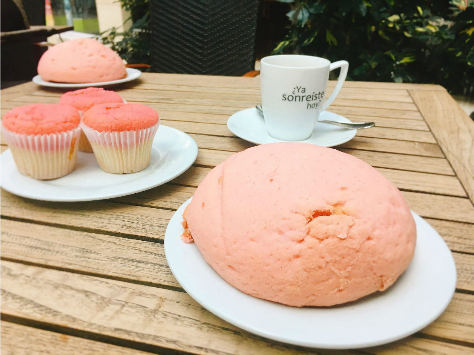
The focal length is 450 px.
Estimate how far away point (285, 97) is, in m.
0.479
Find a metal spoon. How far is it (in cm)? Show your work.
Location: (334, 122)
Edge pixels: (255, 107), (372, 126)
Size in the image = √((372 − 255)² + (126 − 107)²) = 119 px
Real size ≈ 13.6 cm
Distance = focal length × real size ÷ size in the image = 450 × 13.6 ÷ 119 = 51.4 cm
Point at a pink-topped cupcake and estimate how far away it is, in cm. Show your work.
Location: (121, 135)
Edge pixels: (90, 108), (149, 161)
Size in the image = √((149 − 90)² + (161 − 108)²) = 79 px
Real size ≈ 7.6 cm
Distance = focal length × real size ÷ size in the image = 450 × 7.6 ÷ 79 = 43.3 cm
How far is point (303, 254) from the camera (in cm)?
27.9
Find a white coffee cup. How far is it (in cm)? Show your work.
Location: (296, 93)
Edge pixels: (272, 136), (315, 57)
Size in the image = √((315 − 272)² + (136 − 57)²) = 90 px
Real size ≈ 9.7 cm
Distance = focal length × real size ÷ size in the image = 450 × 9.7 ÷ 90 = 48.5 cm
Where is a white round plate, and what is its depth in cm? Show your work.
Location: (325, 321)
Edge pixels: (186, 291), (446, 303)
Size in the image = √((446 − 186)² + (303 − 291)²) = 260 px
Real size ≈ 16.1 cm
Distance = focal length × real size ÷ size in the image = 450 × 16.1 ÷ 260 = 27.9 cm
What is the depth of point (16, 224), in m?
0.359
